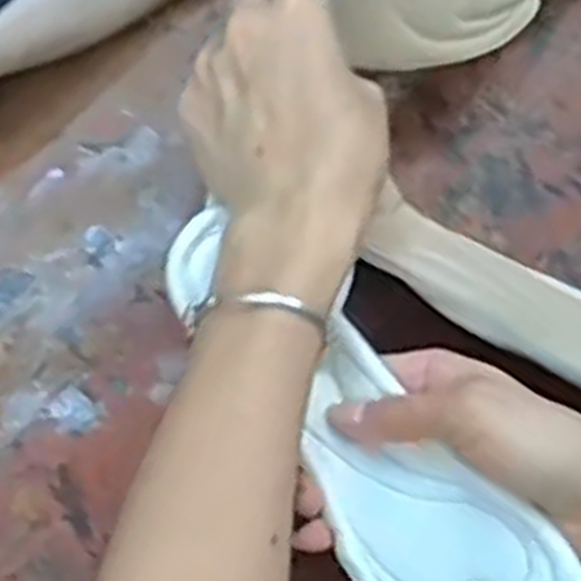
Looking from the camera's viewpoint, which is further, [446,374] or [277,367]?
[446,374]

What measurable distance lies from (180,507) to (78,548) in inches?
5.93

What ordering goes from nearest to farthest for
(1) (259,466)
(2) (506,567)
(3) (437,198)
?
(1) (259,466) → (2) (506,567) → (3) (437,198)

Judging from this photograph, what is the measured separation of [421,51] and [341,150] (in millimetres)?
103

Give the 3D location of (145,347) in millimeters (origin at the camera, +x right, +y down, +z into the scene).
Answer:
(-66, 26, 485)

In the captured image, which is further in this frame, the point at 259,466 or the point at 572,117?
the point at 572,117

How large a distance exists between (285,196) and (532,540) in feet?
0.523

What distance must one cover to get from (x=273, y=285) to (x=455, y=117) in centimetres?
20.2

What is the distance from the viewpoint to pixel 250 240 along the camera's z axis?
388 millimetres

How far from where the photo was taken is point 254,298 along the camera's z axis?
14.50 inches

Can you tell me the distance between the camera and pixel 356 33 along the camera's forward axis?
46.3 cm

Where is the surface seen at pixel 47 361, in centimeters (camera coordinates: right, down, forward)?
(-11.1, 3.2, 47.9)

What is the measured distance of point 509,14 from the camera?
509 millimetres

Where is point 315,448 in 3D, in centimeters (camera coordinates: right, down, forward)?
(1.0, 6.3, 42.4)

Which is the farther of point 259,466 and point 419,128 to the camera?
point 419,128

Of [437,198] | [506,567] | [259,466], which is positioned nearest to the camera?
[259,466]

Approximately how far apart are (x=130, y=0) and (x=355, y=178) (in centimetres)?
16.6

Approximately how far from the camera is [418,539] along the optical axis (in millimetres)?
421

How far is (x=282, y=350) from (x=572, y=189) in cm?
22.9

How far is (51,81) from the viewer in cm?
51.9

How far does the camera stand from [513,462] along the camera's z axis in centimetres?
39.7

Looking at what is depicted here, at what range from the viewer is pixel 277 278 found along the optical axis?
0.371 m

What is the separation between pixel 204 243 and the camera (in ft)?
1.370
